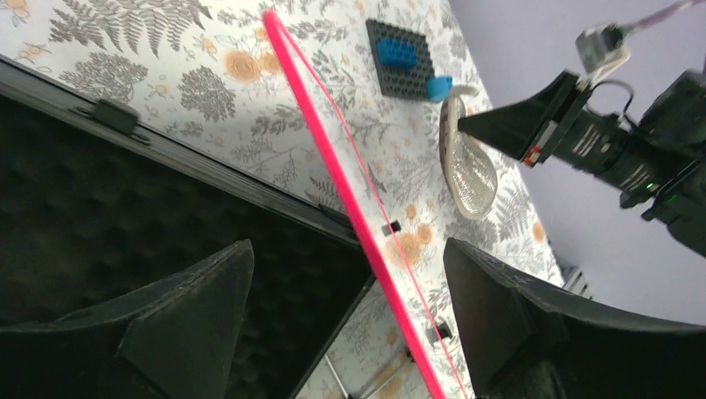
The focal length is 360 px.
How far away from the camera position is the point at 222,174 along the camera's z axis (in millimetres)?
188

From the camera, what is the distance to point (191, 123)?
363mm

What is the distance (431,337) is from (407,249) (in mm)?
121

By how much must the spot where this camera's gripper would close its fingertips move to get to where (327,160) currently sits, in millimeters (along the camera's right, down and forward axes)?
(-10, -38, 6)

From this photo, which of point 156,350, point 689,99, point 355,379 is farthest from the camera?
point 355,379

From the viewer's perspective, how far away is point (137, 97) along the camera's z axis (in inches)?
13.33

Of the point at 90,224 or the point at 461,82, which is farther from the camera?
the point at 461,82

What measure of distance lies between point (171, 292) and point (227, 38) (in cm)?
39.7

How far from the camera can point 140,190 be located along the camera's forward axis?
18.2 centimetres

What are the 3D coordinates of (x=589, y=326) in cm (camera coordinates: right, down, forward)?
(4.0, 2.1, 6.1)

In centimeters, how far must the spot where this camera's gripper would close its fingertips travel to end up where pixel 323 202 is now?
28.8

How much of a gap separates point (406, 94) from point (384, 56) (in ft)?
0.222

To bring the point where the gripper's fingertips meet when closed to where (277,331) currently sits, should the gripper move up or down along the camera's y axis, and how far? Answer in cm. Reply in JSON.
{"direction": "down", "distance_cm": 7.1}

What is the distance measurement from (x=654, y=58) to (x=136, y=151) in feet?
2.481

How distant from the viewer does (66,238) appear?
183 mm

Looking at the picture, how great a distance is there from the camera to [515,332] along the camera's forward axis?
8.5cm

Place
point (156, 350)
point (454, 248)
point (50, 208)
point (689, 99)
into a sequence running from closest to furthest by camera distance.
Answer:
1. point (156, 350)
2. point (454, 248)
3. point (50, 208)
4. point (689, 99)

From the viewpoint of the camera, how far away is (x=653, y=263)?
2.241ft

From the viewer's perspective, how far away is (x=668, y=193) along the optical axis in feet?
1.110

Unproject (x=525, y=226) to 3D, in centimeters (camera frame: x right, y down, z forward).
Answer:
(33.2, 4.5, 69.2)

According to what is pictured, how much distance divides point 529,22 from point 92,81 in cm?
72.6

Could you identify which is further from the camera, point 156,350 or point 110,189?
point 110,189

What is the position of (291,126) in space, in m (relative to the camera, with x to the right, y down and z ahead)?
(-0.076, -0.093, 0.432)

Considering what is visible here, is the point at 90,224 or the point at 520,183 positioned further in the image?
the point at 520,183

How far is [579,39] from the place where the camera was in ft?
1.215

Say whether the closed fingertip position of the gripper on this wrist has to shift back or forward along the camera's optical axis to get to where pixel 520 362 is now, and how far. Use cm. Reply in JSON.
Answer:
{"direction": "back", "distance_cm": 6.6}

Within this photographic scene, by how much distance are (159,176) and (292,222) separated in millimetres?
76
